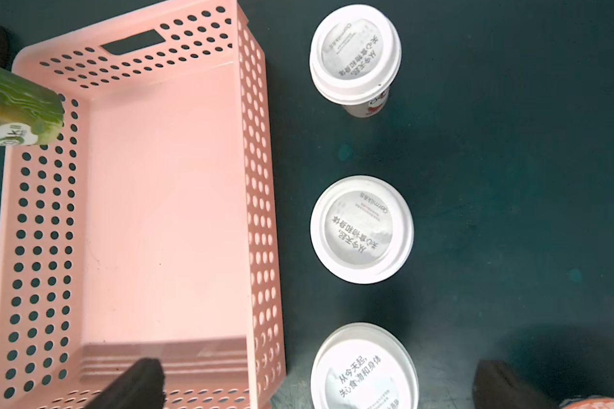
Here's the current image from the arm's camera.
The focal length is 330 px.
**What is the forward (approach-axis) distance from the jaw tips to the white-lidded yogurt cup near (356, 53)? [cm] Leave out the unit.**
21.2

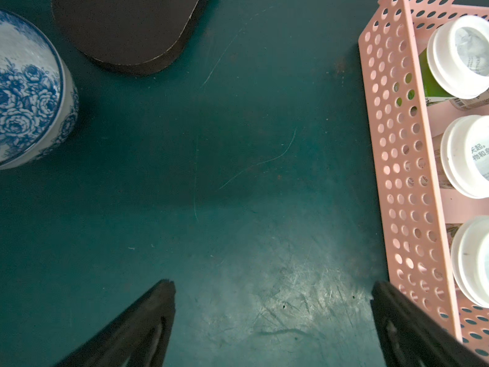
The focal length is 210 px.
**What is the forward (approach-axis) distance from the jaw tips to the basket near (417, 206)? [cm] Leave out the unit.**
9.0

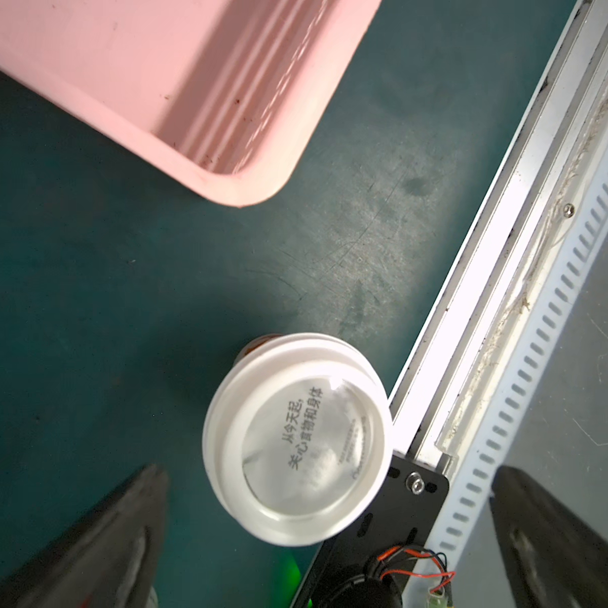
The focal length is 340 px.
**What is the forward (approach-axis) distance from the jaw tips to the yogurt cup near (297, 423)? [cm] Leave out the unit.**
2.7

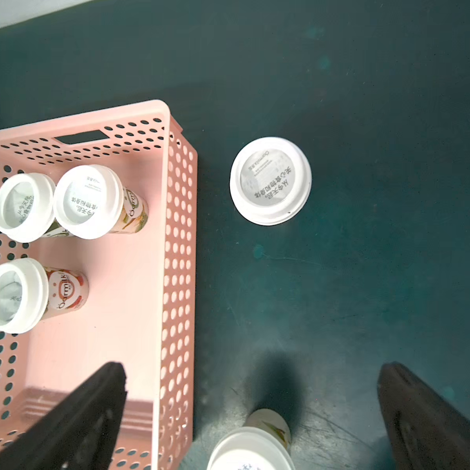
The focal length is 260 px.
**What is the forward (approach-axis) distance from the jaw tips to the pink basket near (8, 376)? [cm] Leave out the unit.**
15.4

